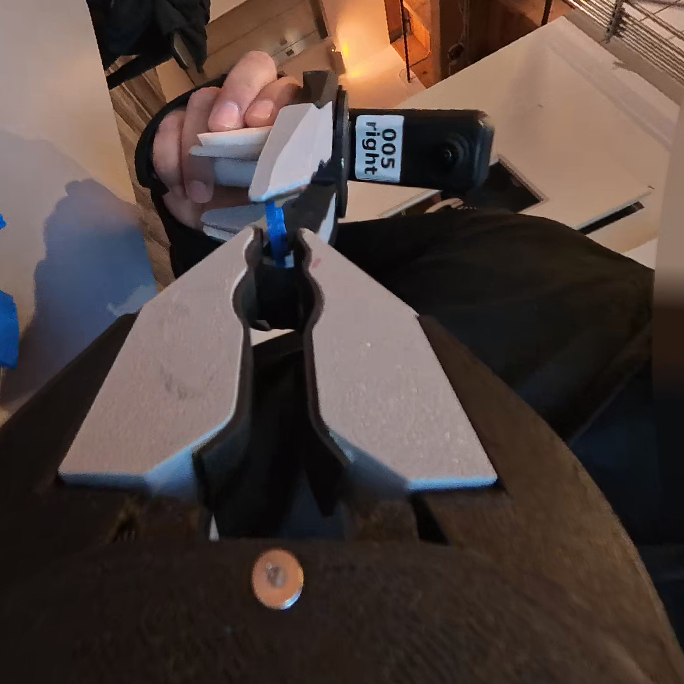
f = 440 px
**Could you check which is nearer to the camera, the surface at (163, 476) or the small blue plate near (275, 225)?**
surface at (163, 476)

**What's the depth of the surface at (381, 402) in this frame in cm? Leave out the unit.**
8.0

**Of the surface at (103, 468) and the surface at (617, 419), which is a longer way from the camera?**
surface at (617, 419)

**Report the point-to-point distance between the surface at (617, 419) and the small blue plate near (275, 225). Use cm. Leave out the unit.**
23.5

